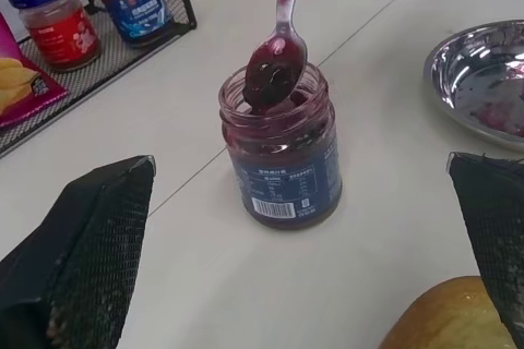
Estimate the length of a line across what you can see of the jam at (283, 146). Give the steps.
Actual span ~ 5.3 cm
Edge pixels: (230, 152), (336, 142)
Span in the image = sqrt((336 - 230)**2 + (152 - 142)**2) = 106 px
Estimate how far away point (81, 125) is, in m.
0.358
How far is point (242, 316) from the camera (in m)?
0.206
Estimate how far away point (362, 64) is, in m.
0.353
